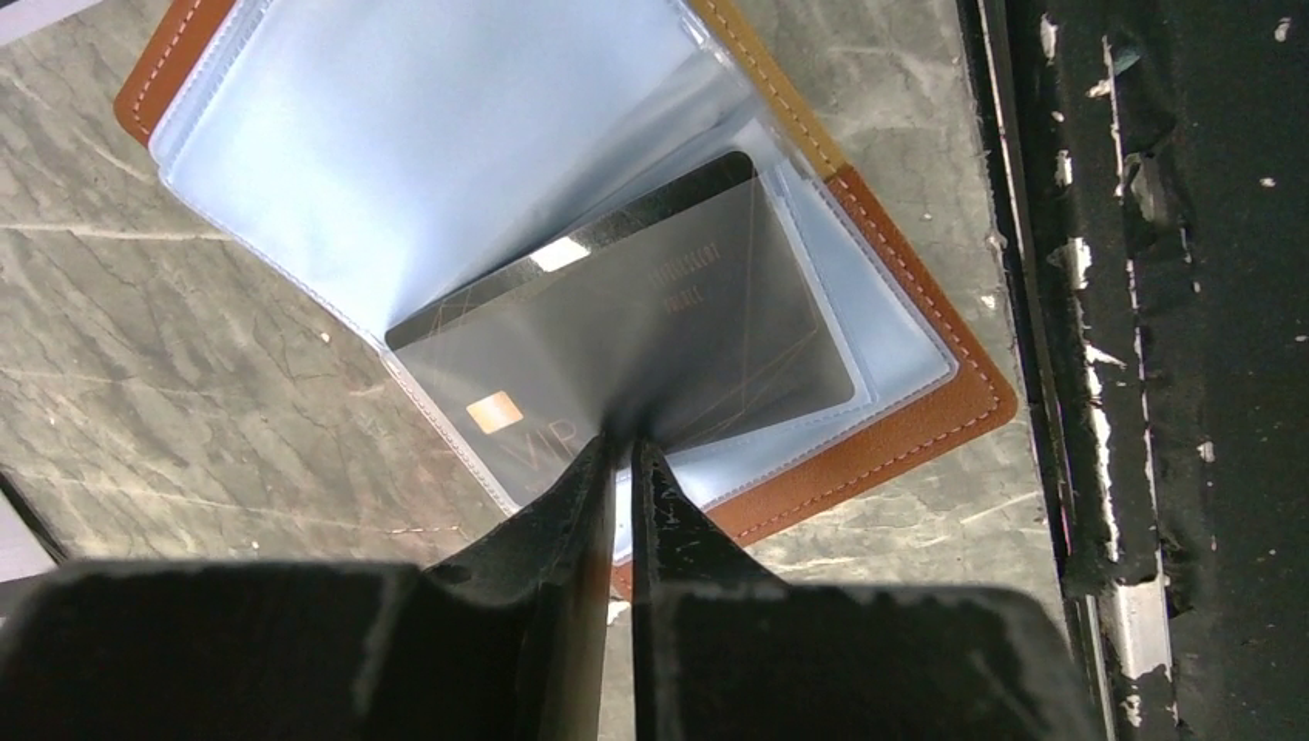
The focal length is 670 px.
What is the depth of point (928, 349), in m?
0.133
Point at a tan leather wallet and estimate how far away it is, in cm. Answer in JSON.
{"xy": [965, 408], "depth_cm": 13.7}
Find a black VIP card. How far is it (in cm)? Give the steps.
Pixel: (647, 328)
Edge pixels: (562, 238), (668, 450)
Size in the image = sqrt((668 - 562)**2 + (450 - 238)**2) = 237 px
Physical size ~ 5.0 cm
Depth = focal length * physical size / size in the image = 670 * 5.0 / 237 = 14.1 cm
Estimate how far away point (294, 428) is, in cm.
17.1
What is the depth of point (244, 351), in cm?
16.4
